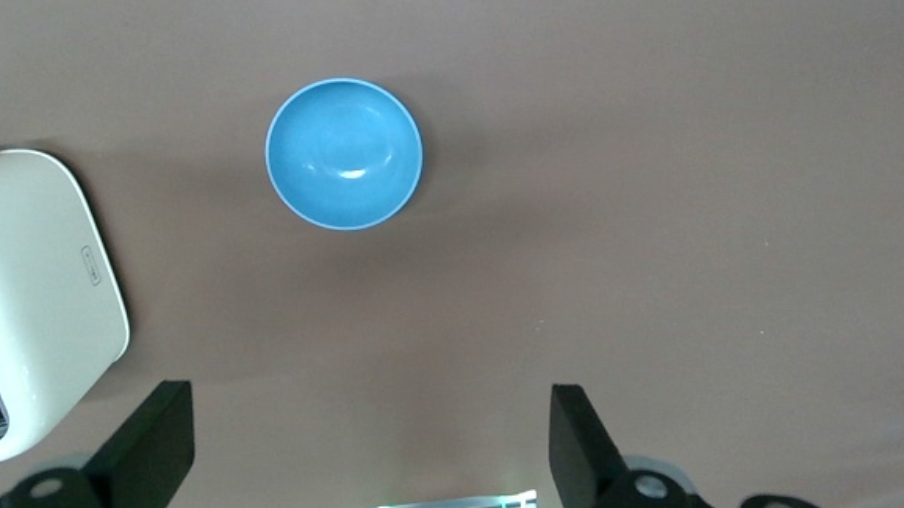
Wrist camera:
* **the blue bowl located at (343, 144) along-axis offset from the gripper tips:** 40.2 centimetres
* **tool-frame up/down offset to the blue bowl located at (343, 144):** up 4.9 centimetres
* **the blue bowl located at (343, 144) lateral offset from jaws:** left 5.5 centimetres
* **L/R of the toaster w.r.t. gripper:** left
* **the toaster distance along gripper axis:** 28.7 centimetres
